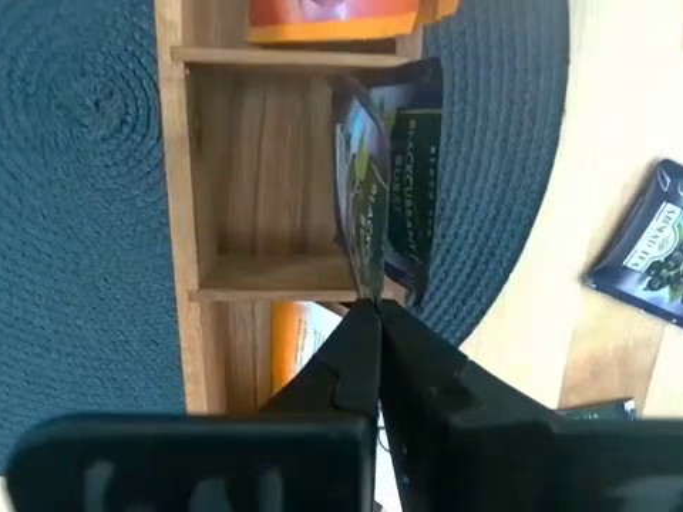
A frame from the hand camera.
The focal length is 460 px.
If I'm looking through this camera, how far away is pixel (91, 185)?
roughly 19.0 centimeters
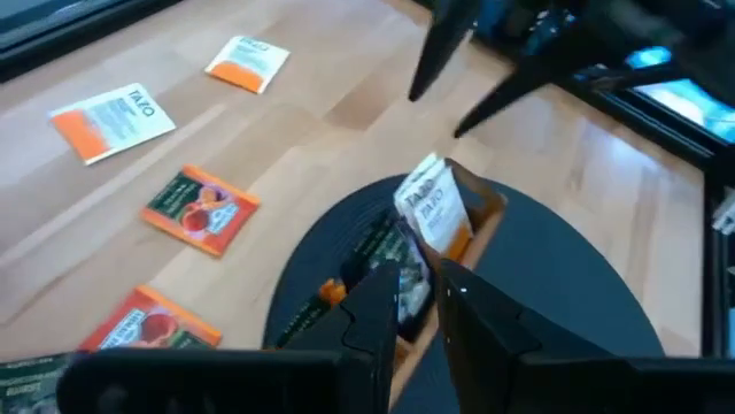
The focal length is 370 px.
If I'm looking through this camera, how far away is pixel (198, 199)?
roughly 33.2 centimeters
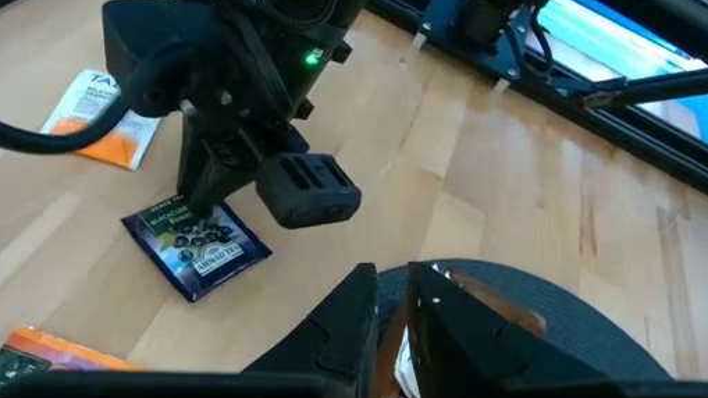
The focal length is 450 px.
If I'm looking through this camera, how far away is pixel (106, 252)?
roughly 26.8 centimeters
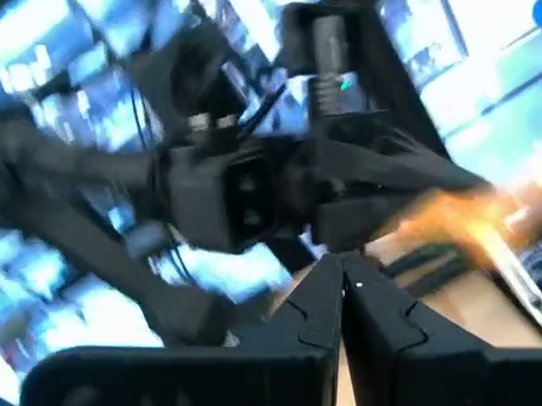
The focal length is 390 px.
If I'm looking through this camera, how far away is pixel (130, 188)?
roughly 34.0 centimeters
